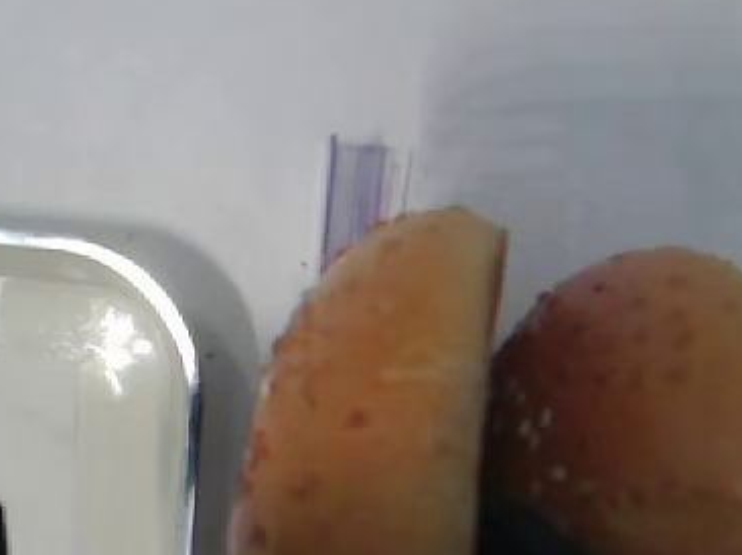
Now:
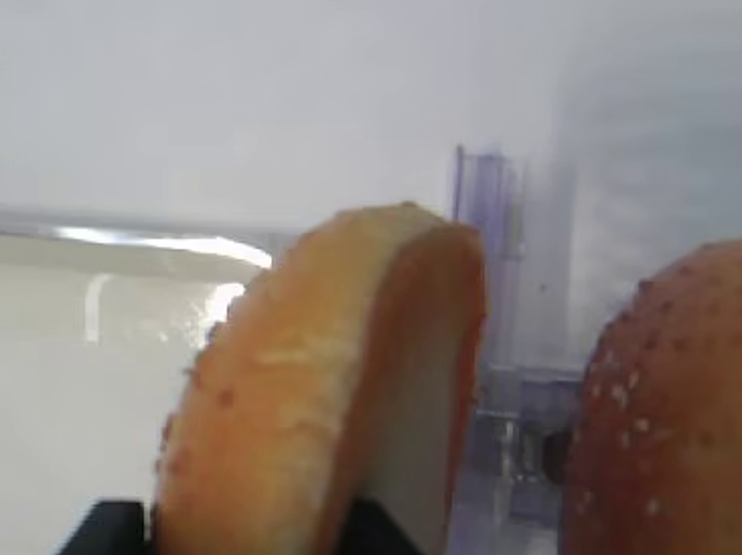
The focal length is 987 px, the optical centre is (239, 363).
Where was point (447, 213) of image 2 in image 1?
[323, 209]
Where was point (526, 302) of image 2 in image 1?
hidden
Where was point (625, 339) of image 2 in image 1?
[532, 367]
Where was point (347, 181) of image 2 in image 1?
[210, 170]
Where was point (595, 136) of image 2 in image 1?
[486, 123]
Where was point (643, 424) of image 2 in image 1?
[558, 476]
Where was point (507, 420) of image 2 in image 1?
hidden
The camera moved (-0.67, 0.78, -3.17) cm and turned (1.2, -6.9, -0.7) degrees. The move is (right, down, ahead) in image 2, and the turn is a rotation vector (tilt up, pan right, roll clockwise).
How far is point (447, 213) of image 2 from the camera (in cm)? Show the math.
Same point in image 1: (323, 209)
Lens distortion: small
Corrected for the turn = (323, 209) rotated by (-1.2, 6.9, 0.7) degrees = (446, 229)
Shift in y = 229 − 213 = 16 px
Pixels from centre = 229 − 363 = -134 px
Depth = (focal length × move down − pixels from centre × move ahead) / shift = (987 × 0.78 − (-134) × (-3.17)) / 16 = (769.86 − 424.78) / 16 = 345.08 / 16 = 21.6 cm
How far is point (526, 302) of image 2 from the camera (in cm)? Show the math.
Same point in image 1: hidden, so can't triangulate
Depth ≈ 22.3 cm
